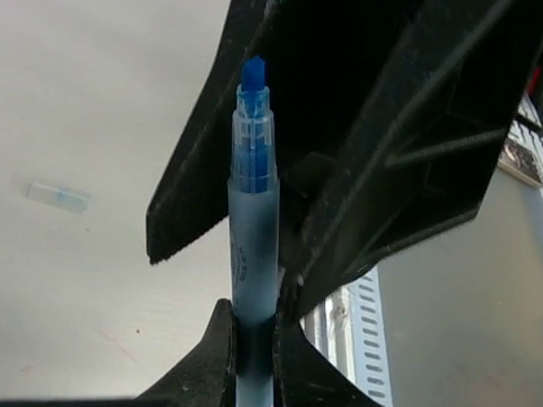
> Order pixel 202,399 and pixel 301,147 by distance to the camera: which is closest?
The closer one is pixel 202,399.
> Estimate the distance between the camera and pixel 70,362. Answer in inches.
Roughly 11.6 inches from the viewpoint.
> Could you figure out which of pixel 43,313 and pixel 384,151 is farther away?
Pixel 43,313 is further.
> Of pixel 449,320 and pixel 93,327, which lies nearer to the camera?
Looks like pixel 93,327.
> How long would a straight line from pixel 202,399 to pixel 93,327 be? Answer in inches.
Around 10.3 inches, point to point.
> What is the direct line distance between pixel 449,320 and pixel 384,151? Answer in inches.
About 18.1 inches, straight-line.
